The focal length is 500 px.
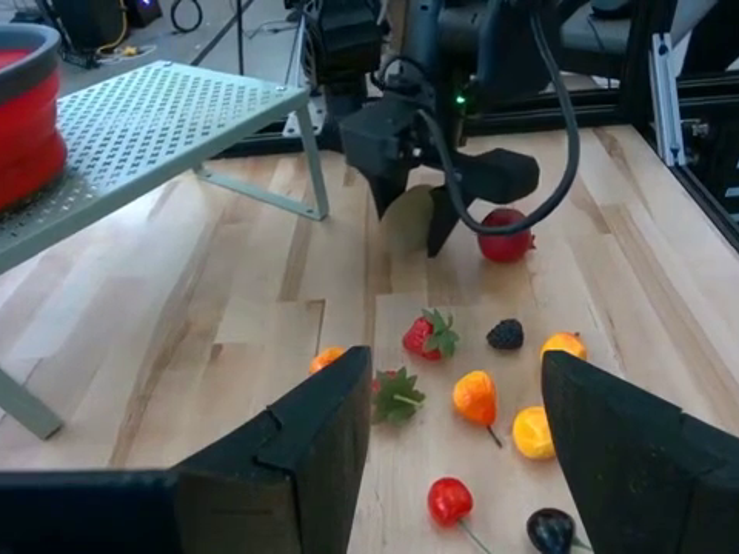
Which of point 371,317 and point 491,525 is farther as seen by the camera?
point 371,317

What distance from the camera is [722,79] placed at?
0.634 m

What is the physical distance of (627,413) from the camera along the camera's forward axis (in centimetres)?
7.1

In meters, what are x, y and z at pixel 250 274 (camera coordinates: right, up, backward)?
(-0.110, 0.002, -0.475)

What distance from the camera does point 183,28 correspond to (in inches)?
157.73

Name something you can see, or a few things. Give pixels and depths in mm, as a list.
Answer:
- red fruit (502, 246): 418 mm

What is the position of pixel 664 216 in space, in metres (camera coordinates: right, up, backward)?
(0.286, 0.059, -0.459)

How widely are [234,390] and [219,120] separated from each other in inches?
8.32

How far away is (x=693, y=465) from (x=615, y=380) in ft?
0.094

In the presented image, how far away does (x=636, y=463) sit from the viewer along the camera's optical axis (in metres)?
0.067

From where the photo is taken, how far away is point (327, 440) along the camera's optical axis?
7.1 centimetres

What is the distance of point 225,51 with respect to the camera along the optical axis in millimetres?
3627

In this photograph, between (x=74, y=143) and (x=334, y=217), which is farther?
(x=334, y=217)

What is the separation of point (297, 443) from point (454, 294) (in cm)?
36.2

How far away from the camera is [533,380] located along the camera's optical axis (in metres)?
0.341

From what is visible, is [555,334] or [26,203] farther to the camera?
[555,334]

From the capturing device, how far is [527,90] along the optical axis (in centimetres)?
31.6

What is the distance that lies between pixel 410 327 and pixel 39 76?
0.944ft
